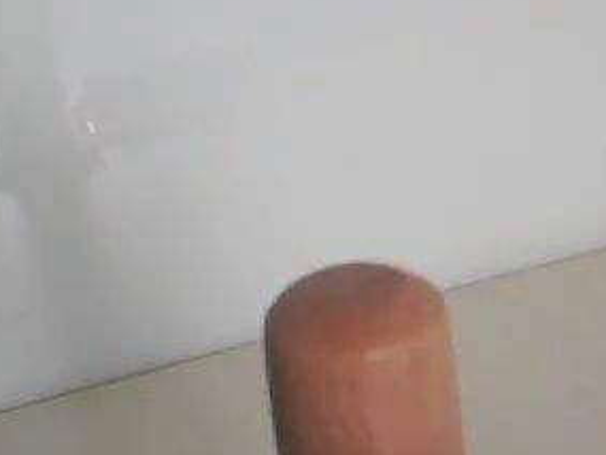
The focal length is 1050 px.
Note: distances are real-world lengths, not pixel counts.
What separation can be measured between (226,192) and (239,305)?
92 millimetres

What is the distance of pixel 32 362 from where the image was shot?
29.66 inches

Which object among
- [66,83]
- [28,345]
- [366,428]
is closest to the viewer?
[366,428]

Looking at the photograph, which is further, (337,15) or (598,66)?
(598,66)

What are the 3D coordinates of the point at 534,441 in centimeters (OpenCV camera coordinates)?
(14.6, 13.5, 64.4)

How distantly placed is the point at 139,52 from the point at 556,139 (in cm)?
33.9

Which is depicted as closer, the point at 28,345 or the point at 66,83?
the point at 66,83

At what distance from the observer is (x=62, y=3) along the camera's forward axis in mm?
673

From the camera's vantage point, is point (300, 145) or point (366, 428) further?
point (300, 145)

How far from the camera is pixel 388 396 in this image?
10.7 centimetres

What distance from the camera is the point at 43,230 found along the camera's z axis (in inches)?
28.37

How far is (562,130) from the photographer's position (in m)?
0.835

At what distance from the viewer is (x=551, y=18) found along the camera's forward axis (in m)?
0.793

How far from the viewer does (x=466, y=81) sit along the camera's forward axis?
78.8 cm

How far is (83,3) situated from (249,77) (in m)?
0.116

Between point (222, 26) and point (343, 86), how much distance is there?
0.097 m

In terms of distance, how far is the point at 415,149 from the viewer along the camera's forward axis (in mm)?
794

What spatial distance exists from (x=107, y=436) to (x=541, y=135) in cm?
40.2

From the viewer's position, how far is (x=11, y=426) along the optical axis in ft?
2.458

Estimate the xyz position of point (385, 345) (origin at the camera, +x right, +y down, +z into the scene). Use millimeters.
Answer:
(8, 12, 107)

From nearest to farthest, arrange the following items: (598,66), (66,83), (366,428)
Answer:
(366,428) < (66,83) < (598,66)

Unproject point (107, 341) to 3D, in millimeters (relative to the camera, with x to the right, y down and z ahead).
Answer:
(-138, 82, 767)

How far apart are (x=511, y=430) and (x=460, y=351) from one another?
0.116m
